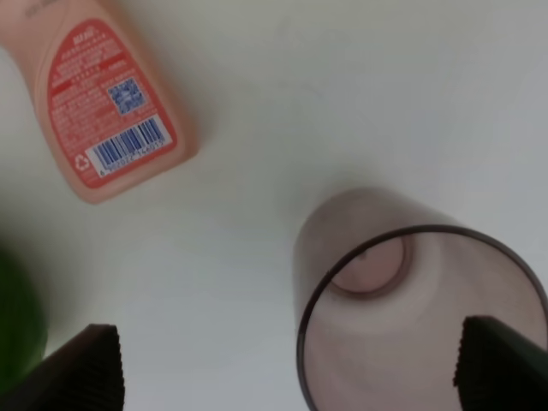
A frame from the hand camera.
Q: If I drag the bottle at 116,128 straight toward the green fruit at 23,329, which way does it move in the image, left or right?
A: left
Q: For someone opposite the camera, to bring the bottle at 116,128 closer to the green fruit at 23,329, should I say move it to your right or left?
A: right
